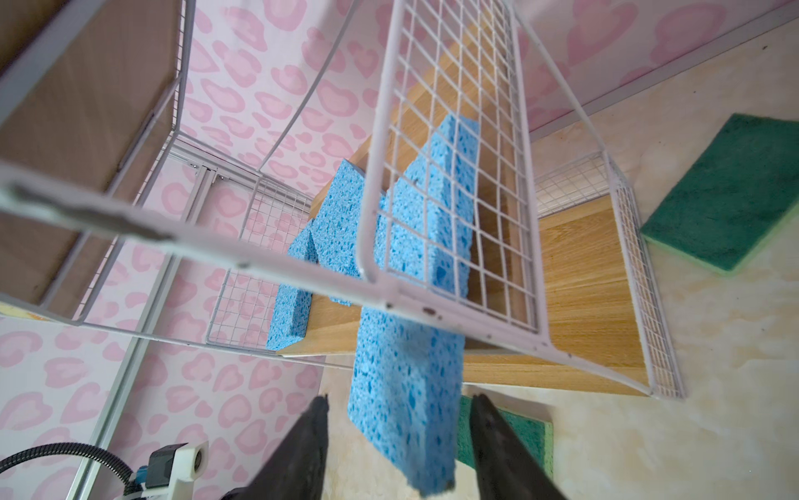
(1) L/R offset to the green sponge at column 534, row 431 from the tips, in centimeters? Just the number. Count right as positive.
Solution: 14.3
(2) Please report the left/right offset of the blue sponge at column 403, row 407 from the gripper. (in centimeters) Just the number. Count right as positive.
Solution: 0.2
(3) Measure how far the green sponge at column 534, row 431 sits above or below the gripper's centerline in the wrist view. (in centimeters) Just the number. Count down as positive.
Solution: 20.0
